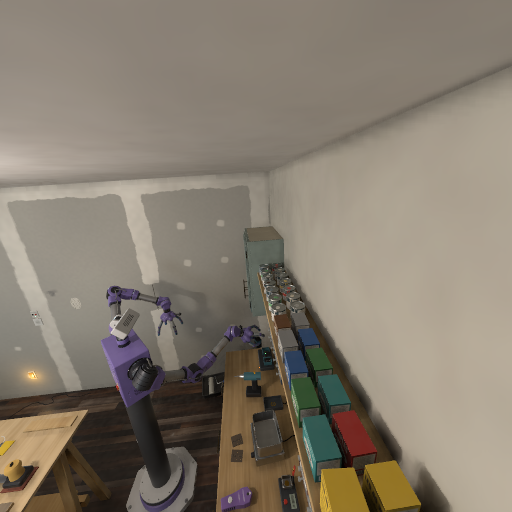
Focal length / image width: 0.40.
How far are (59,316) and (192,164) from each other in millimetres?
2550

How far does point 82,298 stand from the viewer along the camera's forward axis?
7.772 feet

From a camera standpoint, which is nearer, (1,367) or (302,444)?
(302,444)

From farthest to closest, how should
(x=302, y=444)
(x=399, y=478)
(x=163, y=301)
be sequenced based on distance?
(x=163, y=301)
(x=302, y=444)
(x=399, y=478)

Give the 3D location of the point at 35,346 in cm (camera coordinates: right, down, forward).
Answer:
(-252.0, 103.4, 249.8)

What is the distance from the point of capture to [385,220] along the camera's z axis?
1.589 feet

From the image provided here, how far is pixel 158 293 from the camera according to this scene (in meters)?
2.426

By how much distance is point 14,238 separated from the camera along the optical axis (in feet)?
6.965

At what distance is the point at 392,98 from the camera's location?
0.327 metres

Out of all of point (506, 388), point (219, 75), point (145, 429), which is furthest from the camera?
point (145, 429)

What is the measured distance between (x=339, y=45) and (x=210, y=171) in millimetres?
1569

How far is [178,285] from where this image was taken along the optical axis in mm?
2417

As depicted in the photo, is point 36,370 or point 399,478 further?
point 36,370

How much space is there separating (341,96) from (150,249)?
7.587ft

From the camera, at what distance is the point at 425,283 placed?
392 millimetres

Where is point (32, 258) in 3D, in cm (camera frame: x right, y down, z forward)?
(-224.4, 2.5, 219.5)

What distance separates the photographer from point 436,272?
367 mm

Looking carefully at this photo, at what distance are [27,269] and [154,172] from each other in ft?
6.539

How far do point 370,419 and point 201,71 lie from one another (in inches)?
33.39

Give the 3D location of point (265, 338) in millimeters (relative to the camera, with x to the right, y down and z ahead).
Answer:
(119, 1031, 2732)

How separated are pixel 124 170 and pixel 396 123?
1205 millimetres

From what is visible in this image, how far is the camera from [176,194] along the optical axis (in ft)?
6.969
